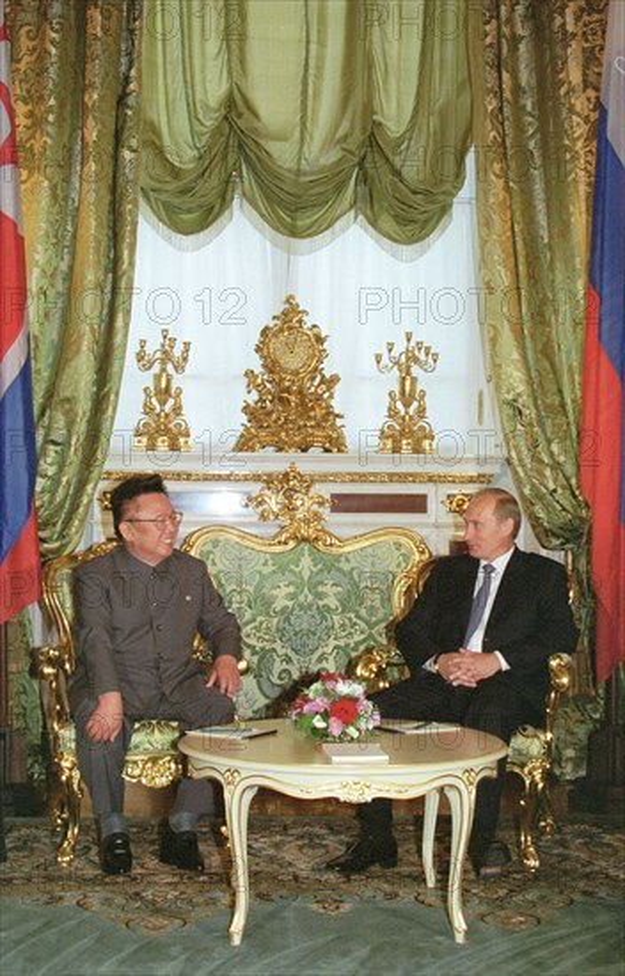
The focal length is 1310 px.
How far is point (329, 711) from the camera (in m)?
3.590
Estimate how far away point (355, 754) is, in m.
3.443
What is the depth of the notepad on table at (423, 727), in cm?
387.5
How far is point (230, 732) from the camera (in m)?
3.766
